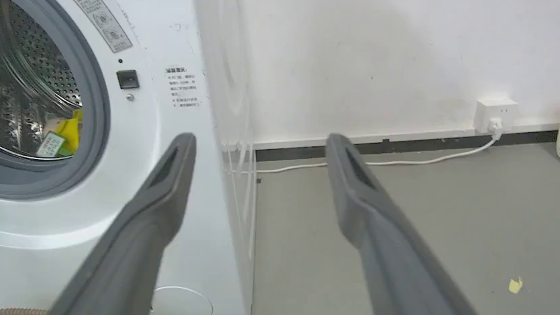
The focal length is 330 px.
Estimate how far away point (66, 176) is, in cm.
44.6
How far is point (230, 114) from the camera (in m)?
0.49
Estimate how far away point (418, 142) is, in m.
0.96
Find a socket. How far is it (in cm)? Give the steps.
Pixel: (493, 107)
Endpoints: (475, 114), (516, 114)
Size in pixels = 516 − 475 = 41 px
Physical size ≈ 10.7 cm
Depth = focal length × physical size / size in pixels = 330 × 10.7 / 41 = 86.1 cm
